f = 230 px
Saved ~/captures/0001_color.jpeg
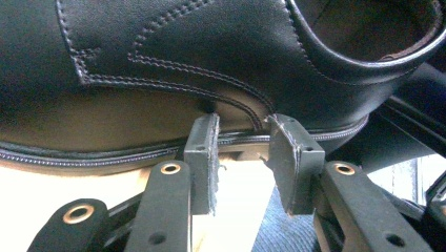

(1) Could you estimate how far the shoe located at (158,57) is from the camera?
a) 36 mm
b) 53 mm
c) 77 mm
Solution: c
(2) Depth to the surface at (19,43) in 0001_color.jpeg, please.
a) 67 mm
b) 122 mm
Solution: a
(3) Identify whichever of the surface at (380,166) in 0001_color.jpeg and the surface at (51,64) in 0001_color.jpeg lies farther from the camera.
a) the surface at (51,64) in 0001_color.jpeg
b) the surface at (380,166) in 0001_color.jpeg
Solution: b
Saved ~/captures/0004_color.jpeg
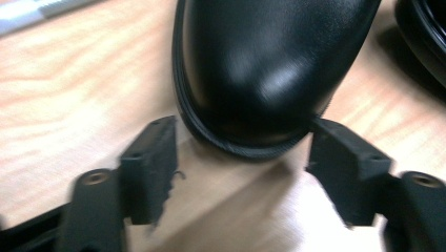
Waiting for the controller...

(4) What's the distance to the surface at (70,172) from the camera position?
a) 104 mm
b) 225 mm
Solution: a
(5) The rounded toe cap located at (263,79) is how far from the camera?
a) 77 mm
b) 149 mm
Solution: a
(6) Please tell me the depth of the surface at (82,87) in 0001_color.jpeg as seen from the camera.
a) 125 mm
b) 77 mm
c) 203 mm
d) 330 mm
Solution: b
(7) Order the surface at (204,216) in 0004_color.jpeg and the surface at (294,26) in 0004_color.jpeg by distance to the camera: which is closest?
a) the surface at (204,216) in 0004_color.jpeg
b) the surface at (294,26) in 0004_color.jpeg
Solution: b
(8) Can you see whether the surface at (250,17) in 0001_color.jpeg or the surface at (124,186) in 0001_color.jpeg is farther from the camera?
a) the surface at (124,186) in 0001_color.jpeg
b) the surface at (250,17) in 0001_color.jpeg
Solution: a
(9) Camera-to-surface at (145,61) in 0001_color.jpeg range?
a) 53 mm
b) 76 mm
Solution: b
